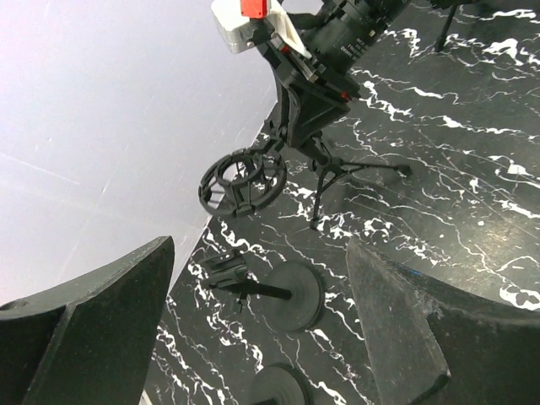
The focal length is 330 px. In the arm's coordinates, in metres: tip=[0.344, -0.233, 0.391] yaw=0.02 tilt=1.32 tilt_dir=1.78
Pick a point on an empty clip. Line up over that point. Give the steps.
Empty clip: pixel (226, 272)
Going straight down, the gripper lands at: (423, 307)
Gap right in the image ~ -0.171 m
Gap up in the image ~ 0.033 m
Image right, in the arm's axes = (cos(yaw), sin(yaw)) = (cos(0.02), sin(0.02)) = (1.000, 0.020)
Image up, in the arm's axes = (-sin(yaw), cos(yaw)) = (-0.020, 1.000)
Move = gap right * image right + gap up * image up = -0.171 * (1.000, 0.020) + 0.033 * (-0.020, 1.000) = (-0.172, 0.030) m
Goal = tip + move = (0.344, -0.233) + (-0.172, 0.030) = (0.172, -0.203) m
Length of the move = sqrt((-0.172)**2 + 0.030**2) = 0.175 m
Lined up already (within 0.02 m)? 0.175 >= 0.02, so no
